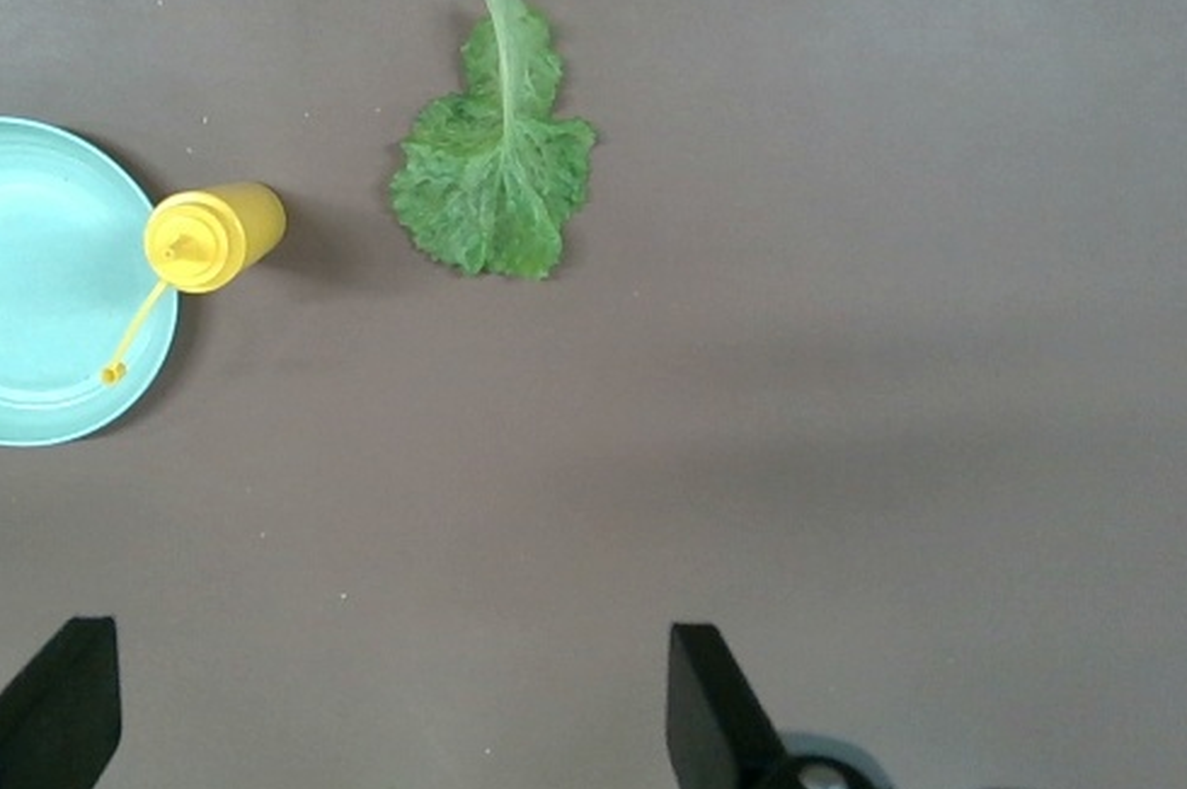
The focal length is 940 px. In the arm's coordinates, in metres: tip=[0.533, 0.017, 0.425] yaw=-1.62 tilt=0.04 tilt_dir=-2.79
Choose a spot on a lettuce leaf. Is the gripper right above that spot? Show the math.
Lettuce leaf: pixel (488, 189)
Going straight down, the gripper lands at: (430, 298)
Offset right in the picture ≈ 0.036 m
Offset up in the picture ≈ 0.067 m
Picture right, in the arm's axes = (cos(yaw), sin(yaw)) = (cos(-1.62), sin(-1.62)) = (-0.049, -0.999)
Picture up, in the arm's axes = (-sin(yaw), cos(yaw)) = (0.999, -0.049)
Move = offset right * picture right + offset up * picture up = 0.036 * (-0.049, -0.999) + 0.067 * (0.999, -0.049) = (0.065, -0.039) m
New position = tip + move = (0.533, 0.017) + (0.065, -0.039) = (0.598, -0.022) m
Distance to move = sqrt(0.065^2 + (-0.039)^2) = 0.076 m
Lined up (within 0.02 m)? 0.076 >= 0.02, so no
